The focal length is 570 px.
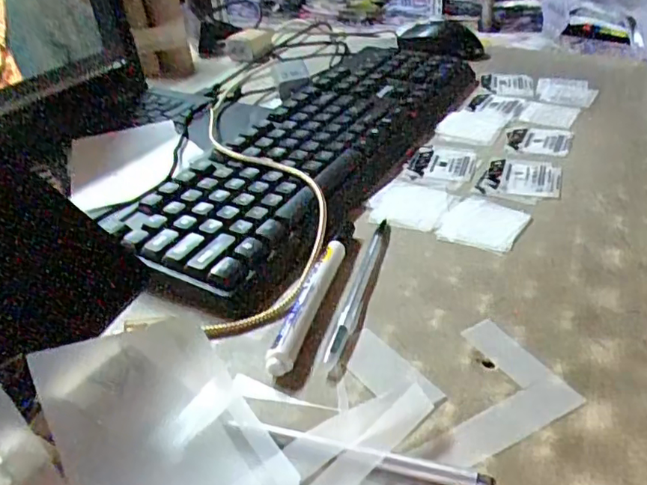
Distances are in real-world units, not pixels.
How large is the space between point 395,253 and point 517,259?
80mm

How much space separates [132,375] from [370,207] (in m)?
0.235

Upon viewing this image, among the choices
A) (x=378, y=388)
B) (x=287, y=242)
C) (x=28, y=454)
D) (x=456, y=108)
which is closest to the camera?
(x=28, y=454)

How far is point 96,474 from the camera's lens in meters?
0.231

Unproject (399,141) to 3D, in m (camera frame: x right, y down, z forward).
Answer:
(0.069, -0.091, 0.511)

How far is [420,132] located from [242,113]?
189 millimetres

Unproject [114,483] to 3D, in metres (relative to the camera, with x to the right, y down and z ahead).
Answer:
(-0.086, 0.099, 0.232)

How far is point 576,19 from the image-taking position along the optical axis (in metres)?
2.276

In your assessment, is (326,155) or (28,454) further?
(326,155)

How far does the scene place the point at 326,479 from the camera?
0.805ft

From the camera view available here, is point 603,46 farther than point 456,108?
Yes

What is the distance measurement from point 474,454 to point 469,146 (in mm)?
325

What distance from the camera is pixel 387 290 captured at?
1.166 ft

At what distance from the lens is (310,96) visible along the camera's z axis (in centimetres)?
56.2

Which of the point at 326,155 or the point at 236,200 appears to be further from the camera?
the point at 326,155

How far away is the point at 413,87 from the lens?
581 millimetres

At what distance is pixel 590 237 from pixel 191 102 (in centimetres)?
44.3

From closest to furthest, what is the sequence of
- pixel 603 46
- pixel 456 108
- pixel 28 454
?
pixel 28 454
pixel 456 108
pixel 603 46

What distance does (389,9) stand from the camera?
274.7 cm

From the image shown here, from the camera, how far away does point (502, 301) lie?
33.9 centimetres

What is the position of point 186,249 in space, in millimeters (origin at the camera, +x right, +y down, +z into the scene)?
(-90, 5, 371)

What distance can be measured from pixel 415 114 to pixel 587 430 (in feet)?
1.185

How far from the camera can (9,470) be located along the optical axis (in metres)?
0.215
